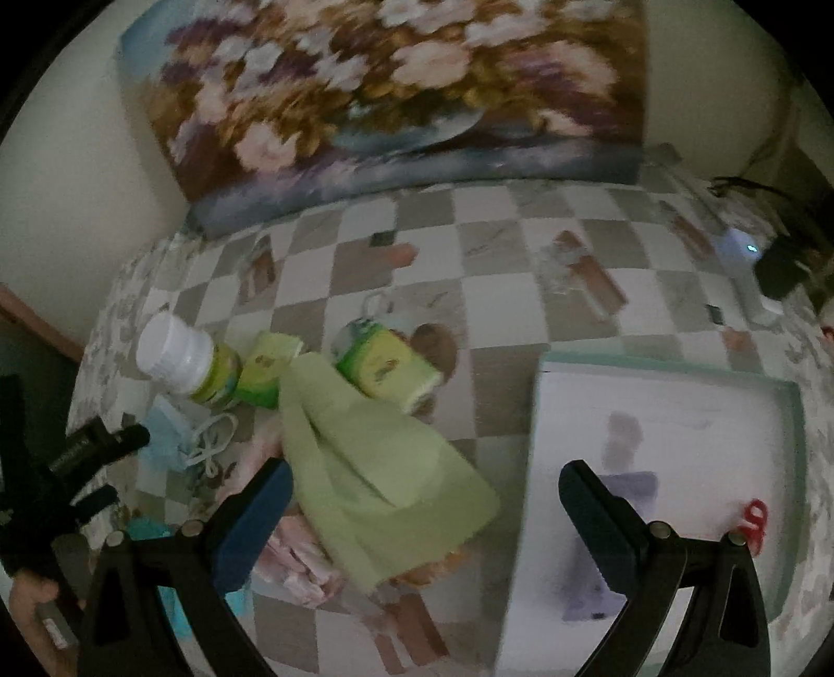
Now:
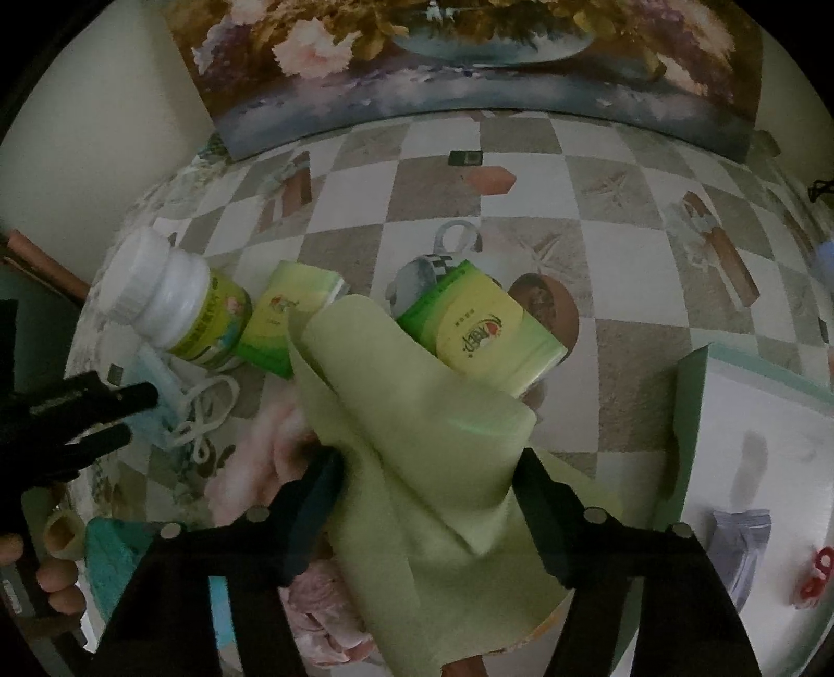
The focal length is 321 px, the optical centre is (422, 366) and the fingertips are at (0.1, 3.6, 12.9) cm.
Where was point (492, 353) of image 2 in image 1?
[393, 381]
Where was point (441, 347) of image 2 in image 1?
[362, 380]
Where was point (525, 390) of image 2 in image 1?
[416, 403]
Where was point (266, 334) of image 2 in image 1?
[255, 381]
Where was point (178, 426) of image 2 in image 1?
[191, 452]
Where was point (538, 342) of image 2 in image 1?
[422, 371]
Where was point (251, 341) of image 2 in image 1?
[244, 386]
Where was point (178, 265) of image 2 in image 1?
[193, 340]
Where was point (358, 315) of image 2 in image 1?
[310, 366]
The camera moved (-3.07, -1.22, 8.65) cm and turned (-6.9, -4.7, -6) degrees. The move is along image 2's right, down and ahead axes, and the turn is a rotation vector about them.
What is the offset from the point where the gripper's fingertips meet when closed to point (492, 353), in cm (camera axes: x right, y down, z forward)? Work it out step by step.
In image 1: (393, 381)
Lens distortion: small
Without the rotation = (393, 381) rotated by (6.9, 4.7, 6) degrees = (420, 341)
Disparity in x = 420 - 492 = -72 px
Pixels from centre = 420 - 422 = -2 px
Depth = (focal length × move right - pixels from centre × move ahead) / disparity = (321 × (-3.07) - (-2) × 8.65) / (-72) = (-985.47 - (-17.3)) / (-72) = -968.17 / (-72) = 13.4 cm
Right of the camera = (x - centre x) × depth / focal length = (492 - 422) × 13.4 / 321 = 2.9 cm
Down from the camera = (y - centre y) × depth / focal length = (353 - 366) × 13.4 / 321 = -0.5 cm
From the fingertips = (right, down, depth) - fingertips = (2.9, -0.5, 13.4) - (0.1, 3.6, 12.9) = (2.8, -4.1, 0.5) cm
Between the fingers? no
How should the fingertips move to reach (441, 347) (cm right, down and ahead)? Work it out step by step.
In image 1: (362, 380)
Lens distortion: small
Without the rotation = (362, 380) rotated by (6.9, 4.7, 6) degrees = (390, 336)
Disparity in x = 390 - 441 = -51 px
Pixels from centre = 390 - 422 = -32 px
Depth = (focal length × move right - pixels from centre × move ahead) / disparity = (321 × (-3.07) - (-32) × 8.65) / (-51) = (-985.47 - (-276.8)) / (-51) = -708.67 / (-51) = 13.9 cm
Right of the camera = (x - centre x) × depth / focal length = (441 - 422) × 13.9 / 321 = 0.8 cm
Down from the camera = (y - centre y) × depth / focal length = (347 - 366) × 13.9 / 321 = -0.8 cm
From the fingertips = (right, down, depth) - fingertips = (0.8, -0.8, 13.9) - (0.1, 3.6, 12.9) = (0.7, -4.4, 1.0) cm
Between the fingers? no
